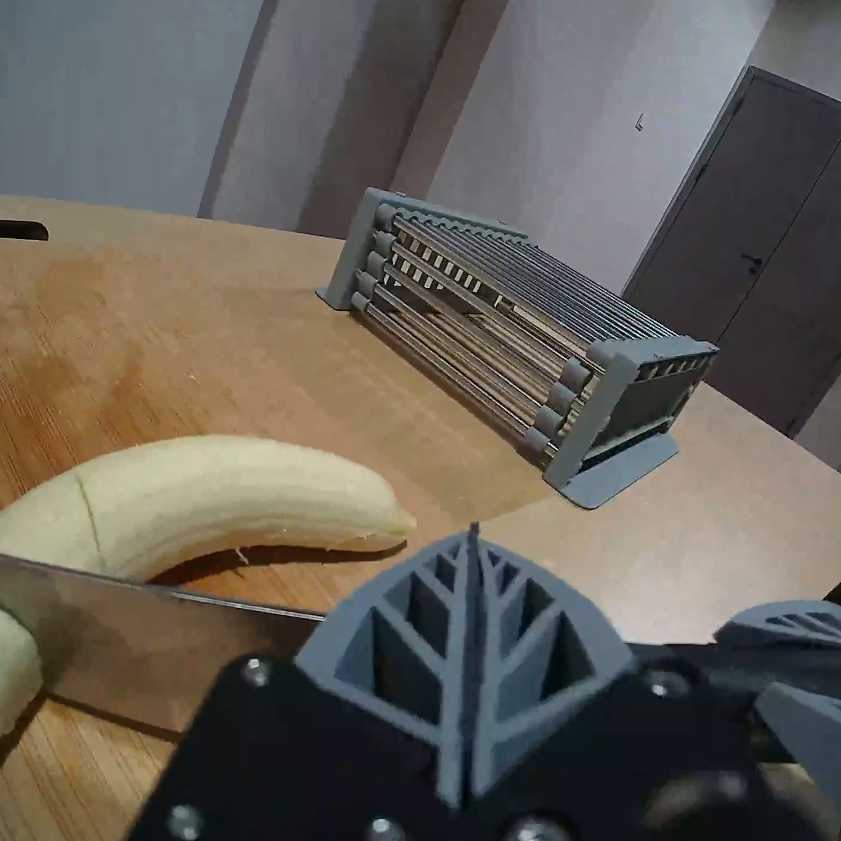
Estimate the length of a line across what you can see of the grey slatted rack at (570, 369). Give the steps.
True span ≈ 31.8 cm
Opposite edges: (345, 244), (674, 442)
Apparent span = √((674 − 345)² + (442 − 244)²) = 384 px
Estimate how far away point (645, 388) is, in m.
0.36
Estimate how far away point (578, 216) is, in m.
3.34
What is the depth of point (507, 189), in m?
2.32
